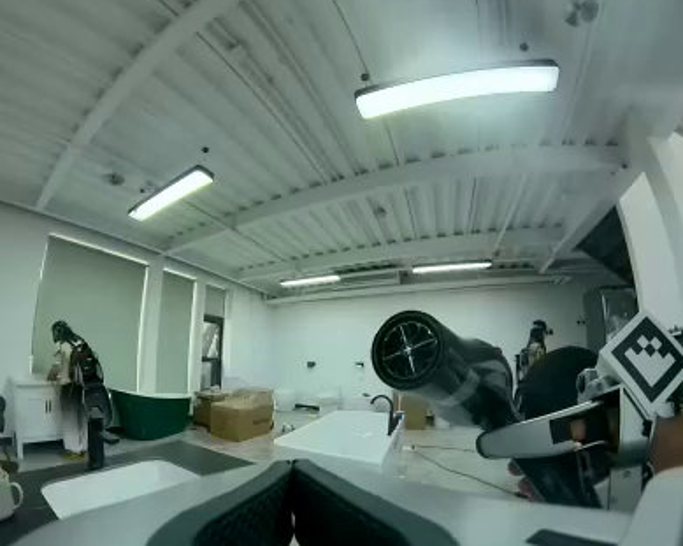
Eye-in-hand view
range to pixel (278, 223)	136.7 inches.
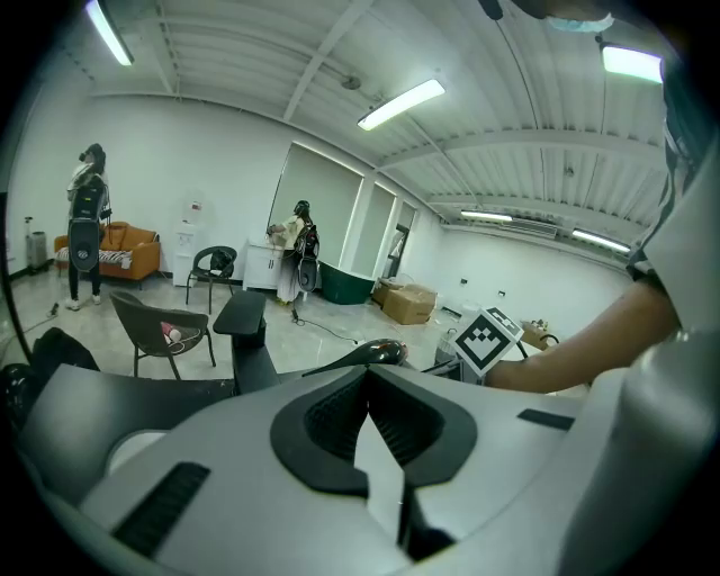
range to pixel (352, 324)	92.8 inches.
